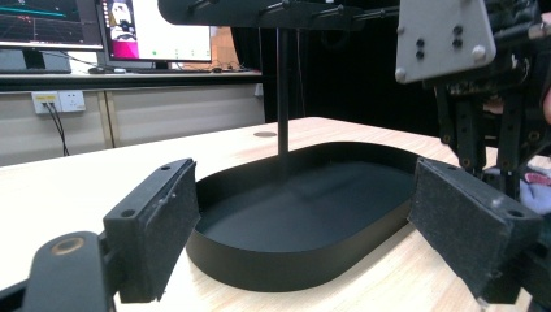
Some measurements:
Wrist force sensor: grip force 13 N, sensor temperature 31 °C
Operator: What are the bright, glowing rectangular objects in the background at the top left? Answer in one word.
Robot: Monitors
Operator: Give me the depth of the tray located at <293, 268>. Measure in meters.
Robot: 0.17 m.
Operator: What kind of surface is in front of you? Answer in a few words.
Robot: A light wood-look tabletop
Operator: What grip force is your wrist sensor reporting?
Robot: My wrist sensor reports a grip force of 13 N.
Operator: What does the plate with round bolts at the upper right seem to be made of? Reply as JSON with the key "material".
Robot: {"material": "metal"}
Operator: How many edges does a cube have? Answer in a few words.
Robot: Twelve edges
